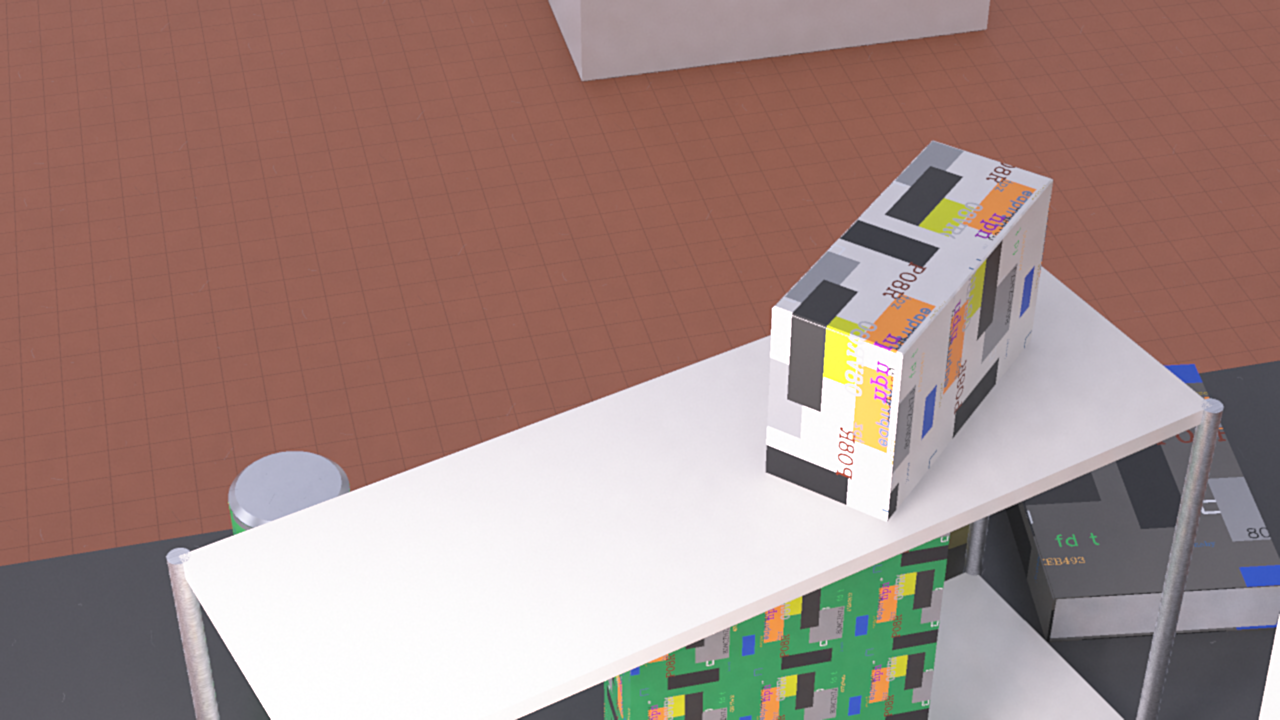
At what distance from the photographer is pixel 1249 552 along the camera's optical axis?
1.307 meters

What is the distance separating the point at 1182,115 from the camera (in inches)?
120.48

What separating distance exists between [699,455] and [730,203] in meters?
1.864

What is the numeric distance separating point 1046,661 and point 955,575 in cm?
9.1

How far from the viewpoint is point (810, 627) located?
43.17 inches

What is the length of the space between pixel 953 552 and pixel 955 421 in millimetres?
319

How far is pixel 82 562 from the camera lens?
1353 mm

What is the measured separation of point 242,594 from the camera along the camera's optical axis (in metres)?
0.981

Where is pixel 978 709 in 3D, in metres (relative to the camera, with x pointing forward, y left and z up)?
(1.247, -0.189, -0.195)

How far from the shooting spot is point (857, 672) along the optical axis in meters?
1.125

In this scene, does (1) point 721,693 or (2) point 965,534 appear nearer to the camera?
(1) point 721,693

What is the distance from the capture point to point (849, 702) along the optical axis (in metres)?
1.138

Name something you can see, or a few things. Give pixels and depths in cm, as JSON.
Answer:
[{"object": "box", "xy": [904, 328], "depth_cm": 96.9}]

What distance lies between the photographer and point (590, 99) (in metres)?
3.094

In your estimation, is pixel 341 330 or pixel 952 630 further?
pixel 341 330

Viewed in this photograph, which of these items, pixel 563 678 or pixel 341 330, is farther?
pixel 341 330

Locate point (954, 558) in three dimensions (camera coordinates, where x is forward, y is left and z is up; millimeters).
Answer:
(1355, -191, -120)

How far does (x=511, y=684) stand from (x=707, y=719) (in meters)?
0.206
